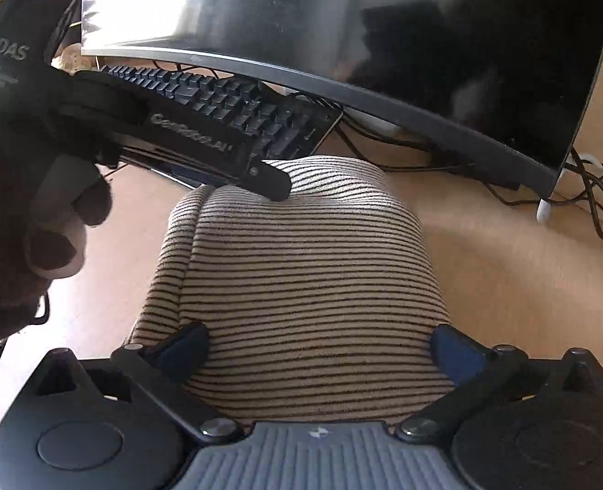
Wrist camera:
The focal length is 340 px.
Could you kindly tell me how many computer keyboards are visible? One keyboard
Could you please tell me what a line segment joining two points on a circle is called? A line segment joining two points on a circle is called a chord.
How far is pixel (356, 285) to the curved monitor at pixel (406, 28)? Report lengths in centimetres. 16.9
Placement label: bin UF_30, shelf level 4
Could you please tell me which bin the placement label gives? Bin UF_30
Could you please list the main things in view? A folded striped fabric item, a black keyboard, a monitor, some cables, and robotic gripper parts on a tan desk.
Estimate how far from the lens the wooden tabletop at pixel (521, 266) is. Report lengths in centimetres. 24.3
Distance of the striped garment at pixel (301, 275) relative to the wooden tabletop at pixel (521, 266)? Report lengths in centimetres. 21.1
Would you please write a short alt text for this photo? A gripper closes on folded striped fabric on a desk in front of a computer screen.
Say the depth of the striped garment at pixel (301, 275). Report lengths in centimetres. 14.0
